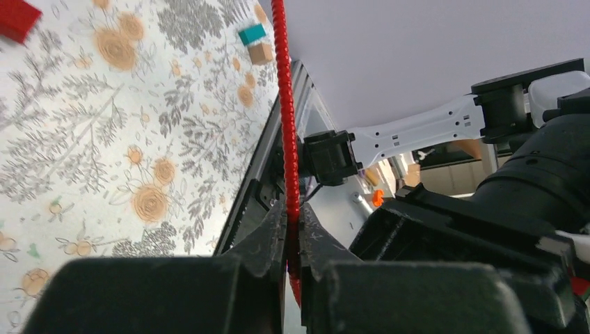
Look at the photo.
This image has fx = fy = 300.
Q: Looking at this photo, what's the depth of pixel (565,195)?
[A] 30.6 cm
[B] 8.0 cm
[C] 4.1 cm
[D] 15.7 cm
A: [D] 15.7 cm
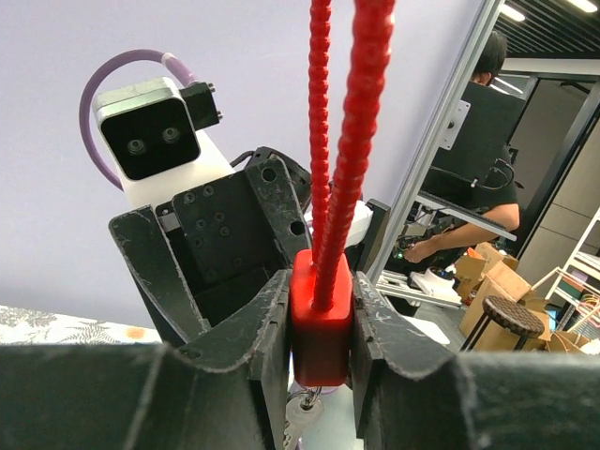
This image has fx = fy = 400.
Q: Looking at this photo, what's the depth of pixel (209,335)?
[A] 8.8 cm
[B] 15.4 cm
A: [A] 8.8 cm
